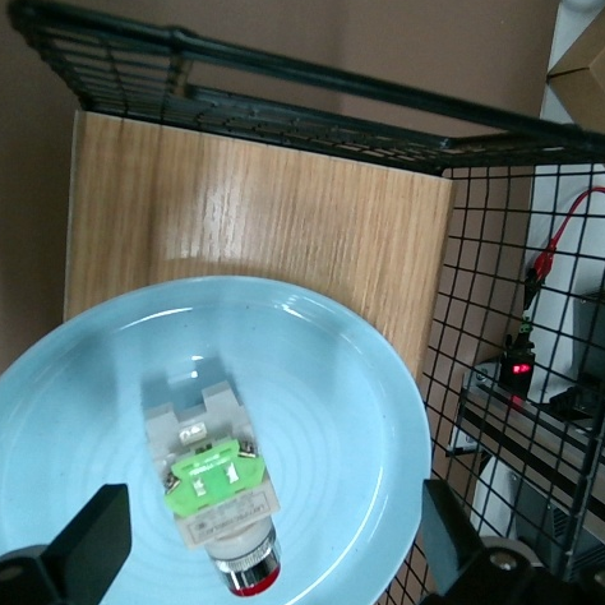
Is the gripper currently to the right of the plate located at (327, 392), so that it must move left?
no
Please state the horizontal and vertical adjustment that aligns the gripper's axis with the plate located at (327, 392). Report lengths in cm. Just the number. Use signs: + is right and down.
1.8, -2.1
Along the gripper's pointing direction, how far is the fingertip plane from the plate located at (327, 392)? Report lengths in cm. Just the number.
5.0
